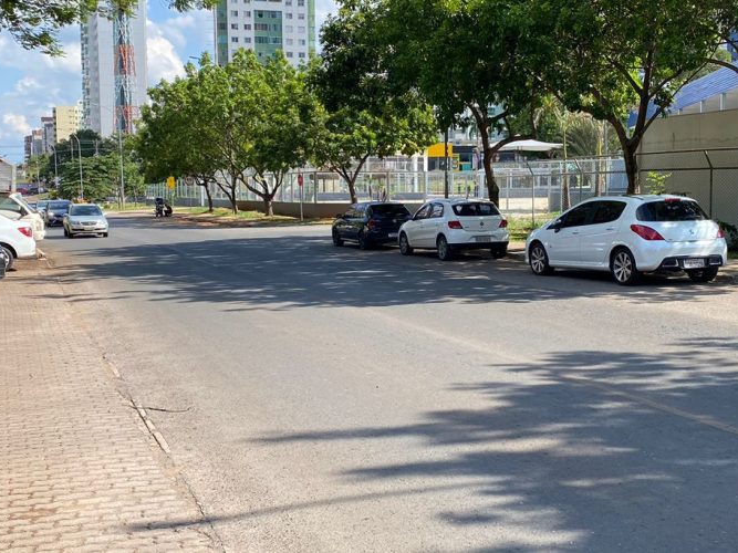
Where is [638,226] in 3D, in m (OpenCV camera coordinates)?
(4.48, -0.84, 16.27)

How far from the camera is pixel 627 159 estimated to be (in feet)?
77.6

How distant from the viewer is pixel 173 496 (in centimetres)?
587

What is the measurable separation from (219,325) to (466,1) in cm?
1299

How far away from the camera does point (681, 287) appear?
53.1 feet

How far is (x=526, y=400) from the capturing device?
7.96m

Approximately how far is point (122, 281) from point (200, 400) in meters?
12.8

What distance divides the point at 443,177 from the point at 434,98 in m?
30.4

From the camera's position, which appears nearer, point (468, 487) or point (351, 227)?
point (468, 487)

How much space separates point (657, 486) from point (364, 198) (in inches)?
2130

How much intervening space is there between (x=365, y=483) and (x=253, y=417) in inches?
82.2

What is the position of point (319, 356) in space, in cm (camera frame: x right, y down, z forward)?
(-52, 84, 1044)

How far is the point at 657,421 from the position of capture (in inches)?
279

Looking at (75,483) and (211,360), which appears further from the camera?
(211,360)

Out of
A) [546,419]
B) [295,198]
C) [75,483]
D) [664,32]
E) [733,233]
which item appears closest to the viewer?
[75,483]

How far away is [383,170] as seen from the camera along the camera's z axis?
56.8m

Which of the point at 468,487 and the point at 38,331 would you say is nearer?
the point at 468,487

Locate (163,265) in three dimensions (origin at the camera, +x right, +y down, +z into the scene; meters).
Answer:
(-4.98, -0.26, 24.47)

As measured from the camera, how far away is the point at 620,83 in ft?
80.8

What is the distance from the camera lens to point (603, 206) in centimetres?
1743

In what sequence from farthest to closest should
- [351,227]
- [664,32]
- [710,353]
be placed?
[351,227] > [664,32] > [710,353]

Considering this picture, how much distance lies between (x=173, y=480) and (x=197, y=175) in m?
70.1

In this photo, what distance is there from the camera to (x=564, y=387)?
27.6ft
